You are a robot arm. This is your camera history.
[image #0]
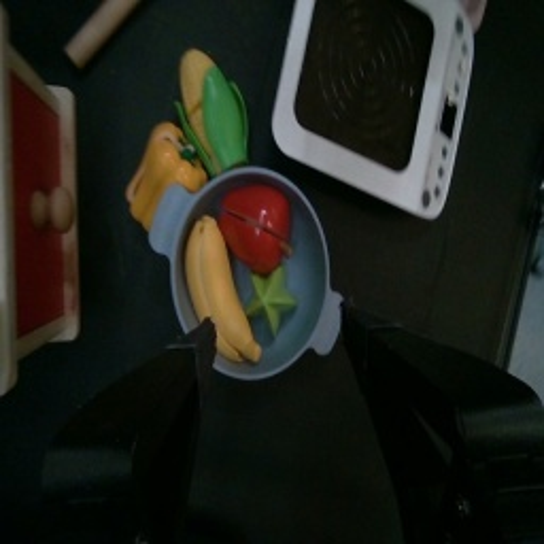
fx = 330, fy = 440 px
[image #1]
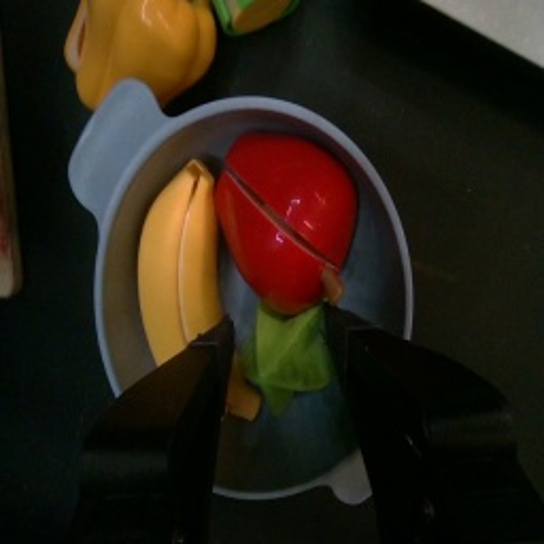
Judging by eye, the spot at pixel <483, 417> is 7.2 cm from the camera.
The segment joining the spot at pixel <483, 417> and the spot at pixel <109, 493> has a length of 8.1 cm.
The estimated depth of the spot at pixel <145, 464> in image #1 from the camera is 6.9 cm.
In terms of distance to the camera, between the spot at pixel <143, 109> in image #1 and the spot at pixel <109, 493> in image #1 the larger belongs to the spot at pixel <143, 109> in image #1.
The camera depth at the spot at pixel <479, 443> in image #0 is 7.1 cm.
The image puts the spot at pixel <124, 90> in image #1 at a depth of 11.1 cm.
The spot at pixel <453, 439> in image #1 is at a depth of 7.1 cm.
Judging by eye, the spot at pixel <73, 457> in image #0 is 6.9 cm from the camera.
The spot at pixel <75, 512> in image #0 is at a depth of 6.8 cm.
